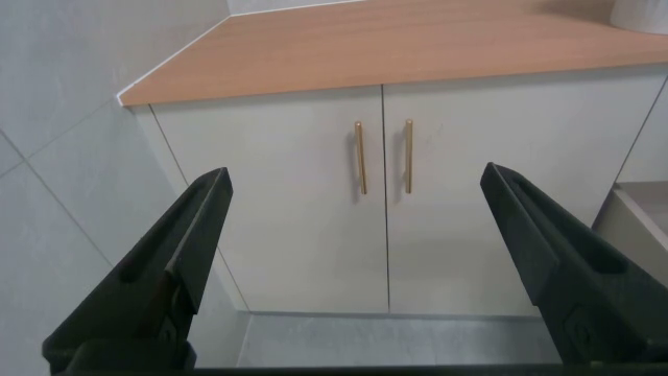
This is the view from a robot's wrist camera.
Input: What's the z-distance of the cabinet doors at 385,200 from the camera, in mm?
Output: 684 millimetres.
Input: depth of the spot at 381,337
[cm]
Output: 100 centimetres.
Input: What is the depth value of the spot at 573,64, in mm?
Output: 492 millimetres.
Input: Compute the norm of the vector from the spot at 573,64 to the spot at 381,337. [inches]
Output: 33 inches.
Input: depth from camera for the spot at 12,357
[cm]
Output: 40 centimetres.
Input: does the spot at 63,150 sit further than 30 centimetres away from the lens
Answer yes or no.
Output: Yes.
